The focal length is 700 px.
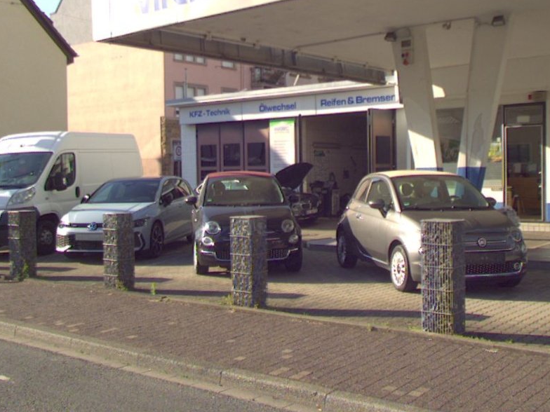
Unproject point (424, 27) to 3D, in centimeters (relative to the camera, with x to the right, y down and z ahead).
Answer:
(265, -310, 1244)

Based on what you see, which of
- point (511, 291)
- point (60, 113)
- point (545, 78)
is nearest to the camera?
point (511, 291)

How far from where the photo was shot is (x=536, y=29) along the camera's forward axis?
12.8 meters

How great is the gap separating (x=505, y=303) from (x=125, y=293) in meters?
4.57

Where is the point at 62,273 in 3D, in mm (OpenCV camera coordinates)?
(-3479, 1078, 11409)

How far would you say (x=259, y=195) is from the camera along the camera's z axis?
1092 centimetres

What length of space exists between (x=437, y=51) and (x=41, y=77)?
24.7 metres

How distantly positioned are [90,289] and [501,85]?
731 centimetres

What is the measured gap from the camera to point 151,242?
12302 mm

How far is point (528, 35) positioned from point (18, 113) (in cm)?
2646

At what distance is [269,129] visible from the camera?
22.6 metres

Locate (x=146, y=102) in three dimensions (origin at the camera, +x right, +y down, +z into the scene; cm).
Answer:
(-776, -604, 4162)

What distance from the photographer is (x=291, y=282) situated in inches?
383

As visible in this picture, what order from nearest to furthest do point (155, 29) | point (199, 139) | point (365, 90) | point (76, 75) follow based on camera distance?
point (155, 29)
point (365, 90)
point (199, 139)
point (76, 75)

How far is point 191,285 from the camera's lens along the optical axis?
962 centimetres

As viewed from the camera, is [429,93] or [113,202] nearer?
[429,93]

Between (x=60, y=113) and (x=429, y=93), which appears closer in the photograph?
(x=429, y=93)

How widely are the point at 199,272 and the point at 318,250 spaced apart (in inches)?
135

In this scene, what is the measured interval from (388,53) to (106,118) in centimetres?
3171

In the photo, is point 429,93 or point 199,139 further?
point 199,139

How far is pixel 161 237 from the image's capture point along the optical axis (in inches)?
510

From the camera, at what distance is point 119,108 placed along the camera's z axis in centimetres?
4313

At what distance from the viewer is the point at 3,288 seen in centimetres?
994
